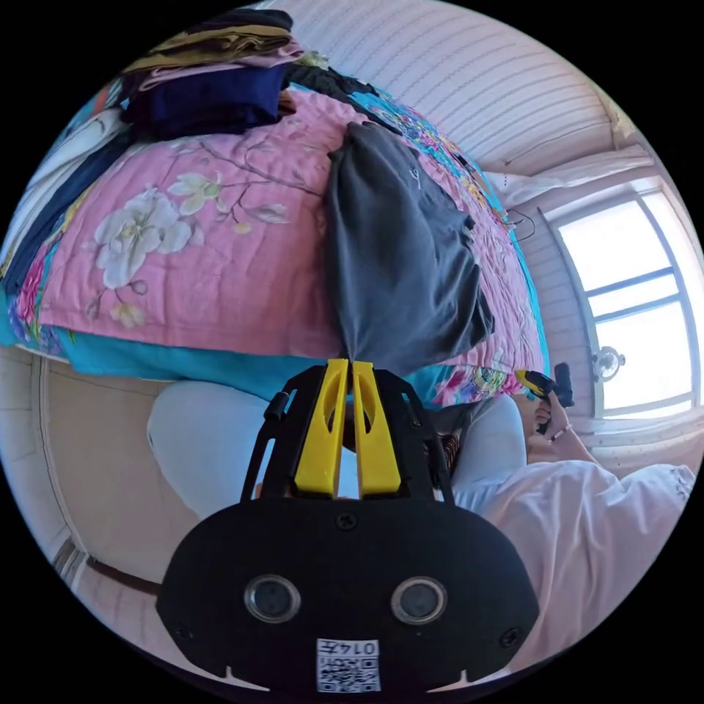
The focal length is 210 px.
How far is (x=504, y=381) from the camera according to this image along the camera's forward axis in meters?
0.682

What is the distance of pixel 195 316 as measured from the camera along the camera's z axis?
0.209 metres

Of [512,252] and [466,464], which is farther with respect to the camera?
[512,252]

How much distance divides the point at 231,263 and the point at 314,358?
0.580 feet

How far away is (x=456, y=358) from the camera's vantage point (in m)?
0.462

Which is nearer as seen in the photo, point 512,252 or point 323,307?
point 323,307

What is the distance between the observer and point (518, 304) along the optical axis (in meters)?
0.885

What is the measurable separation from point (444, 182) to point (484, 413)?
97.9 cm

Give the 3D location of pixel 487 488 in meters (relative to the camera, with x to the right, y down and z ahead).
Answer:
(0.307, 0.299, 0.365)

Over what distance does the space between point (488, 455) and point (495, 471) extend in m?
0.065

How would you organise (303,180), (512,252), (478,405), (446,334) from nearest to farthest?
(303,180) → (446,334) → (478,405) → (512,252)

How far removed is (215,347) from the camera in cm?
23.2

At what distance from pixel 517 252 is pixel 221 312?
6.325 feet

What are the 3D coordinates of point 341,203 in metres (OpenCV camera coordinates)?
(-0.024, -0.277, 0.307)

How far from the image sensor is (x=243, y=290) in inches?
9.29

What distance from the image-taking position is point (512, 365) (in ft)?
2.262

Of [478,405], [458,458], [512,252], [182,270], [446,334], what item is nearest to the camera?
[182,270]

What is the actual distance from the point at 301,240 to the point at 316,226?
4.5 centimetres

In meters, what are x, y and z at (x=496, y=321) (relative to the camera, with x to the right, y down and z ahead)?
(0.496, -0.132, 0.620)

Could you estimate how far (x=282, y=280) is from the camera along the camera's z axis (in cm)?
26.3

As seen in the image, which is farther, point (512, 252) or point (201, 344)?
point (512, 252)

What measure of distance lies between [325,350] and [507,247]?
147.1 cm

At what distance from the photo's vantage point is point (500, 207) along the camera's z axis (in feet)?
4.366
